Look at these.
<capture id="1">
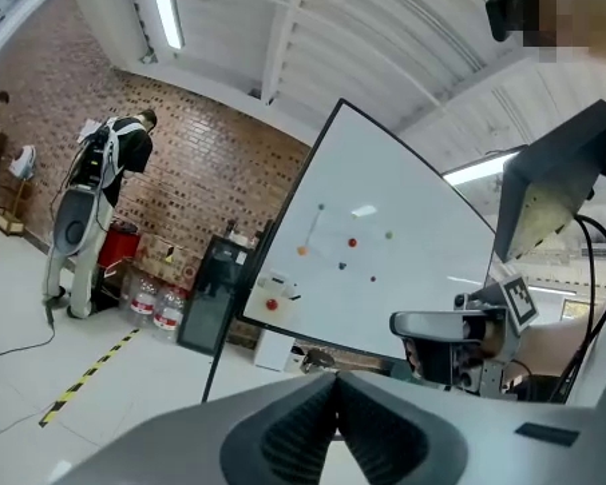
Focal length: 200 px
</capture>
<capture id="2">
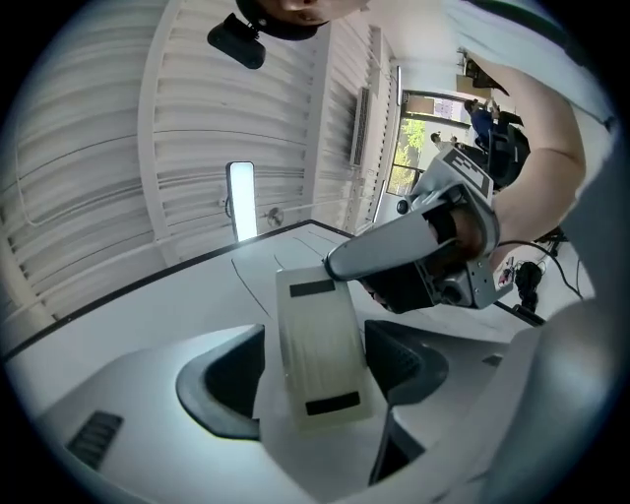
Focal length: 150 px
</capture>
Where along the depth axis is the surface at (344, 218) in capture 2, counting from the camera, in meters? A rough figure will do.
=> 3.7 m
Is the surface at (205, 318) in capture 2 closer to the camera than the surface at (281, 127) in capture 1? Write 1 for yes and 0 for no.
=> 1
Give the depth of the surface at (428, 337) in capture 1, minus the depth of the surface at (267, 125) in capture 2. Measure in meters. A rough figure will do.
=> -1.2 m
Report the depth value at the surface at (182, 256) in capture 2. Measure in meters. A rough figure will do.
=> 1.2 m
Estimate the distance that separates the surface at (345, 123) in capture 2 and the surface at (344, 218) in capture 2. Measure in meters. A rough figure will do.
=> 2.1 m
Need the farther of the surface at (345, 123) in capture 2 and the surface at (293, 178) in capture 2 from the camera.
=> The surface at (345, 123) in capture 2
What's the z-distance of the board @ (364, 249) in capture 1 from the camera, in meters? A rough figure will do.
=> 0.8 m
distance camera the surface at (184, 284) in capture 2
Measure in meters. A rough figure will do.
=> 0.2 m
